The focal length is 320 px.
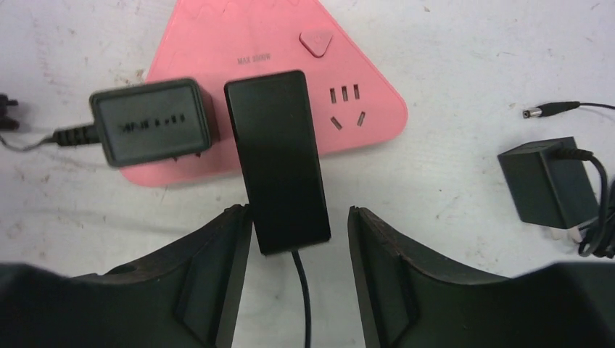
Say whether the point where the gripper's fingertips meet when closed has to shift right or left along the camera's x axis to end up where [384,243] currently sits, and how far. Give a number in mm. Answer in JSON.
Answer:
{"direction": "right", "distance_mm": 27}

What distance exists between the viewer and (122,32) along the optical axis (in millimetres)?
181

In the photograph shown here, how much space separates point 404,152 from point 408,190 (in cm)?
2.4

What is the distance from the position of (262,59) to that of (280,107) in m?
0.05

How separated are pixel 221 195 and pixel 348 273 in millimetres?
91

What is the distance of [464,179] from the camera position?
0.676ft

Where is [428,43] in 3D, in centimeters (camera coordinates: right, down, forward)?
(8.0, -8.5, 20.4)

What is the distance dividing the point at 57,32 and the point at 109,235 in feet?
0.39

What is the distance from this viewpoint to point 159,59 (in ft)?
0.47

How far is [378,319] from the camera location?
9.5 cm

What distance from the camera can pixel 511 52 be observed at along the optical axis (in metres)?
0.21

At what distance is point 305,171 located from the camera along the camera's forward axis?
0.395ft

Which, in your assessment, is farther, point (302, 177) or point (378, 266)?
point (302, 177)

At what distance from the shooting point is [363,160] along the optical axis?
0.648 ft

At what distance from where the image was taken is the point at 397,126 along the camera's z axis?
16.8cm

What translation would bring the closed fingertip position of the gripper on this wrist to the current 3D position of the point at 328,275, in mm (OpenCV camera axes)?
(18, 44, 45)

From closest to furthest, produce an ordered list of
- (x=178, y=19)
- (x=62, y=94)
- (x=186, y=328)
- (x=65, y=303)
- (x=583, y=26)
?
(x=65, y=303) < (x=186, y=328) < (x=178, y=19) < (x=62, y=94) < (x=583, y=26)

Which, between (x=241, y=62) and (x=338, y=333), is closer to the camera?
(x=241, y=62)

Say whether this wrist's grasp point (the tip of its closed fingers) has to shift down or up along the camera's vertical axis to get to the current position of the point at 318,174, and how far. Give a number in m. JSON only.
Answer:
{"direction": "up", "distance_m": 0.018}

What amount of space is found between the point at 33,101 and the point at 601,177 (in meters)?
0.33

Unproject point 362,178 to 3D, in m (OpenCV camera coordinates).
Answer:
(0.036, 0.003, 0.197)

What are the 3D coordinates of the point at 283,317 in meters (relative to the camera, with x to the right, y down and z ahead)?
(-0.013, 0.087, 0.190)

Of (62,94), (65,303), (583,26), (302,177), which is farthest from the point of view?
(583,26)

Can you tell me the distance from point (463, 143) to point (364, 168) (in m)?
0.07

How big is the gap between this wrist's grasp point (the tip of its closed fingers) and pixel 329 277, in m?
0.07

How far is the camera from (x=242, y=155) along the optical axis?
0.380 ft

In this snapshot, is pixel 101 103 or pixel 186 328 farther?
pixel 101 103
